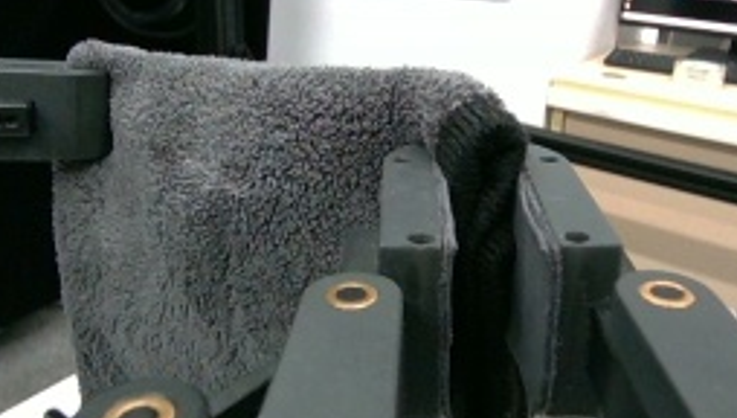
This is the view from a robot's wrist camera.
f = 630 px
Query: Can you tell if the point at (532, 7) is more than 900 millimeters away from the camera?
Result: yep
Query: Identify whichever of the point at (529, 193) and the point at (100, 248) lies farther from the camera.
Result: the point at (100, 248)
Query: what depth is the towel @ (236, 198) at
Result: 143 millimeters
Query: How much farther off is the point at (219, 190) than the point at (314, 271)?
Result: 20 millimeters
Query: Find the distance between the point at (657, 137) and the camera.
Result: 1201 millimeters
